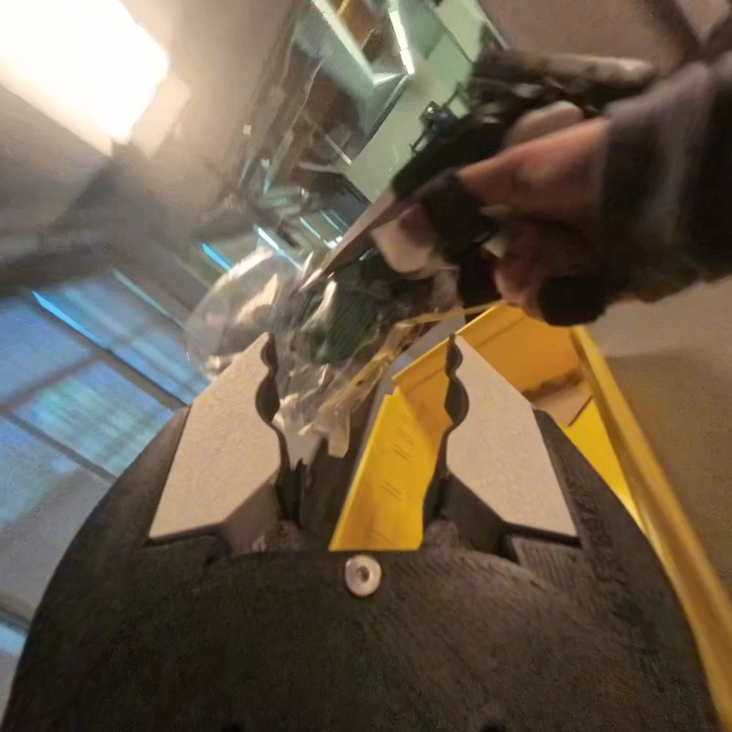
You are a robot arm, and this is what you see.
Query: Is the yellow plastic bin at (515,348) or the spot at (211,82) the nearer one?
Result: The yellow plastic bin at (515,348).
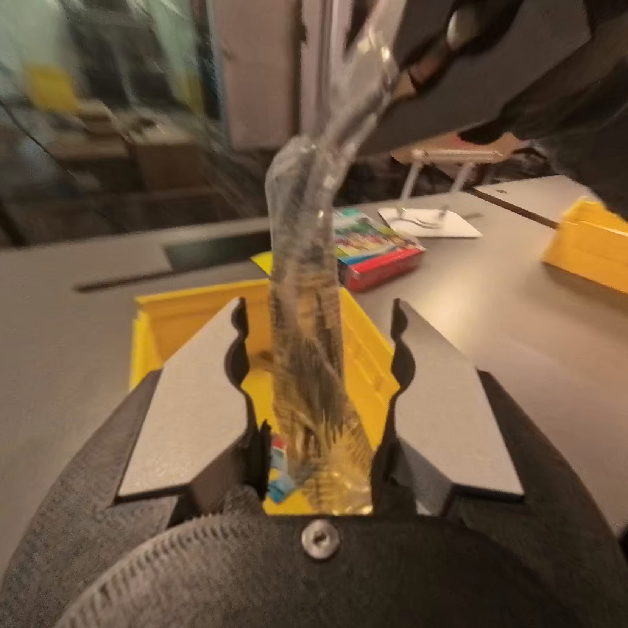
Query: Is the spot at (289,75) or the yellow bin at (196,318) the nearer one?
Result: The yellow bin at (196,318).
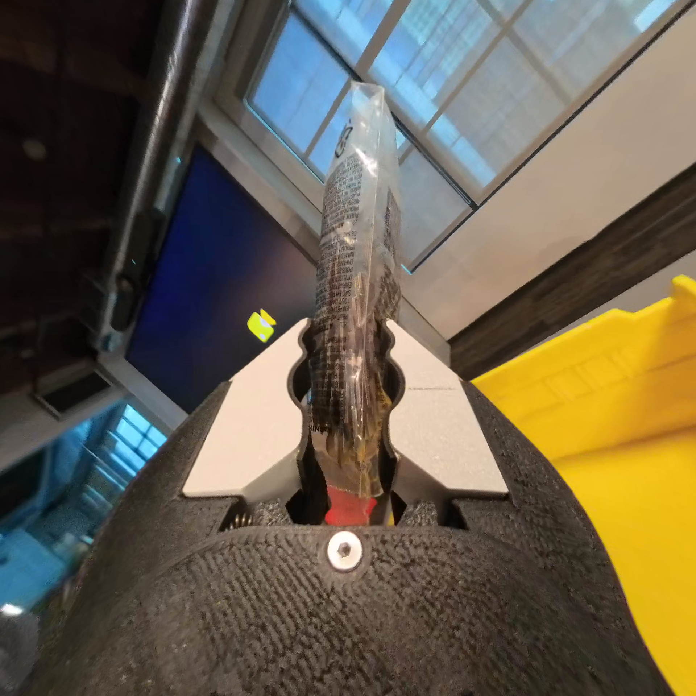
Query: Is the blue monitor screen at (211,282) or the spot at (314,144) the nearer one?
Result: The blue monitor screen at (211,282).
